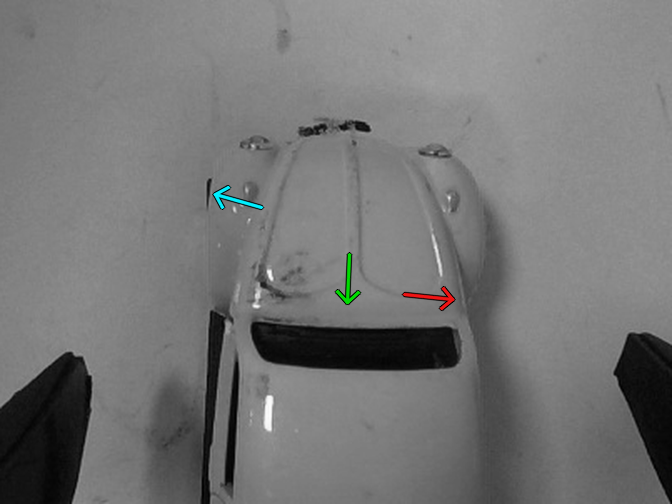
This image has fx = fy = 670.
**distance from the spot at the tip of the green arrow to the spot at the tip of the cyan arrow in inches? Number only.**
1

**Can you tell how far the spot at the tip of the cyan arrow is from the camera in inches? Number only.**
4

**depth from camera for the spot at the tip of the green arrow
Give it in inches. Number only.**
4

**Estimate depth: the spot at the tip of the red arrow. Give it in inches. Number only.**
4

